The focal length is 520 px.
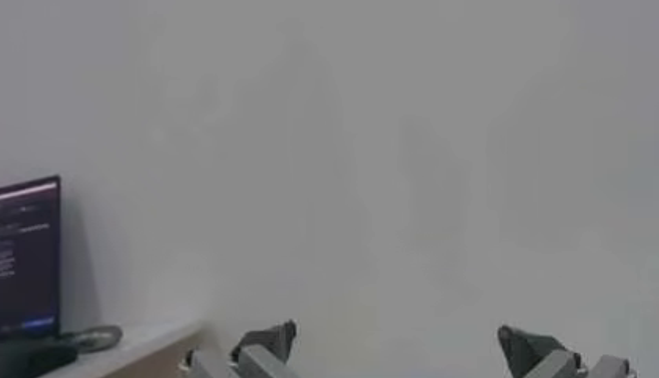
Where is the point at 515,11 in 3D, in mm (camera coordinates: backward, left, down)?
(-684, -250, -237)

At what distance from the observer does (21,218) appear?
2.848 ft

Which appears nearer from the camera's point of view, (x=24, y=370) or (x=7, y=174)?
(x=24, y=370)

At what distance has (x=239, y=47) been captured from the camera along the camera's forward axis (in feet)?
2.623

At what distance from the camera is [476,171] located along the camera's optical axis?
27.03 inches

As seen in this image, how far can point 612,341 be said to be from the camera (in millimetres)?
625

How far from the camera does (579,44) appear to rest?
0.657 m

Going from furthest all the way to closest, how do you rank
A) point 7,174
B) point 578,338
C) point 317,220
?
point 7,174, point 317,220, point 578,338

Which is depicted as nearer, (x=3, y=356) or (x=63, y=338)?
(x=3, y=356)

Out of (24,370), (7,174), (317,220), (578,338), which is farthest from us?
(7,174)

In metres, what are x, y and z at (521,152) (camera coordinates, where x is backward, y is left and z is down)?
(-0.671, -0.256, -0.048)

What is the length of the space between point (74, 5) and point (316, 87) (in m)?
0.441

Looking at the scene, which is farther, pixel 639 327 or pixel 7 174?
pixel 7 174

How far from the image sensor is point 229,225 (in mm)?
788

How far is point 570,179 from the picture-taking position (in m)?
0.651

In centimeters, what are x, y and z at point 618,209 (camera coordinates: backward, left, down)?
(-63.2, -37.2, 2.6)

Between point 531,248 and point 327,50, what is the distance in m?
0.397

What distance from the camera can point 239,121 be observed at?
0.792 metres

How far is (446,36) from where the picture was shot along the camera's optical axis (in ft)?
2.327

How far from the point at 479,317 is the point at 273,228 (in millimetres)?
318

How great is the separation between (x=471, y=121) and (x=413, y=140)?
0.083 meters

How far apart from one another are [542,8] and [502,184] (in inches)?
9.40

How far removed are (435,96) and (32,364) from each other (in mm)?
572
